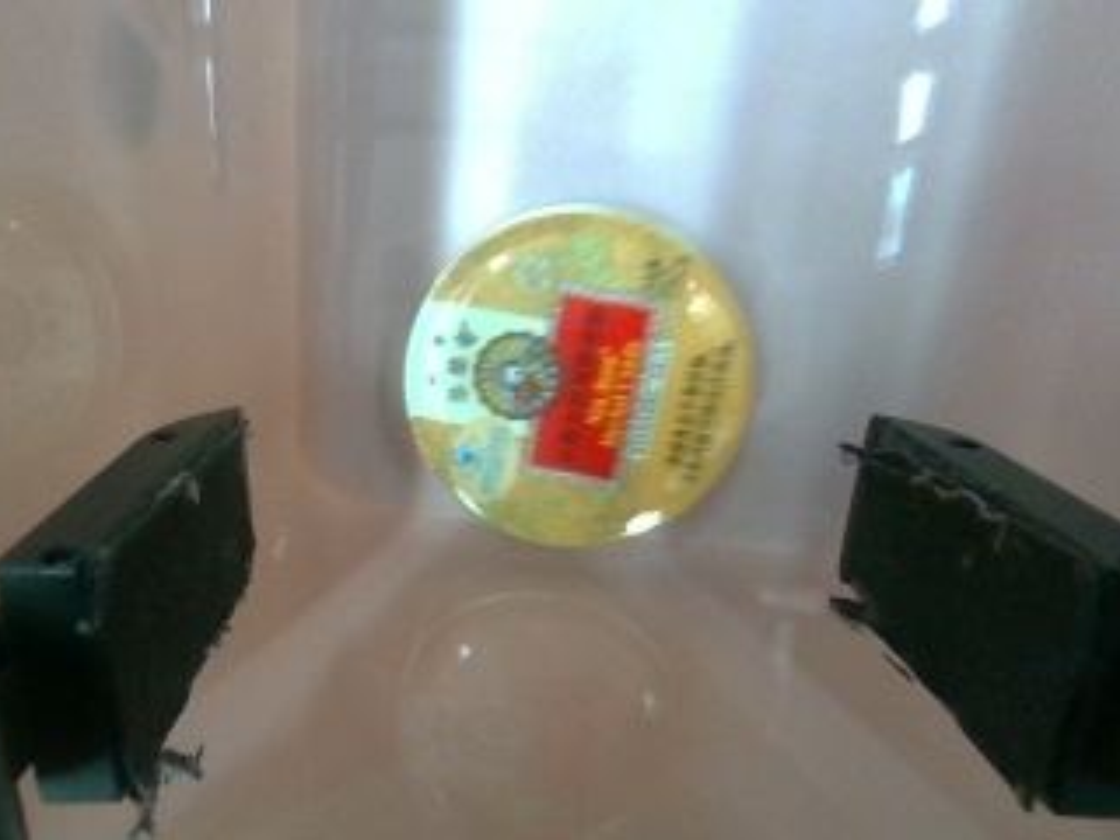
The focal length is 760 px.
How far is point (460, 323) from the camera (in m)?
0.155
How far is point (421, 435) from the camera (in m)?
0.162
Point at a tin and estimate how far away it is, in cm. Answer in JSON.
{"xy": [579, 372], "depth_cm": 15.5}
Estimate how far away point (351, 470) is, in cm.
19.4
